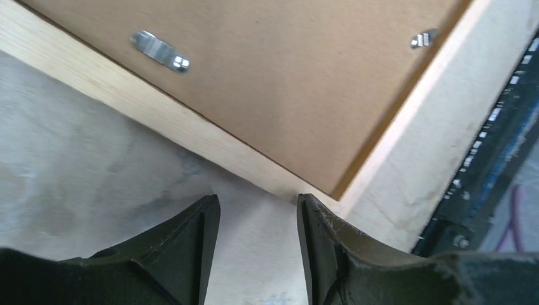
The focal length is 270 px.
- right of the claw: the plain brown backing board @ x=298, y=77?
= Yes.
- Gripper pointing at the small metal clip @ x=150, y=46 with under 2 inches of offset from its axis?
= No.
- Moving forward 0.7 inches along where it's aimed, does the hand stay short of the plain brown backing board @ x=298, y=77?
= Yes.
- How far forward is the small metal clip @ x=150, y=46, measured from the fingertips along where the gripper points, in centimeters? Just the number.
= 2.5
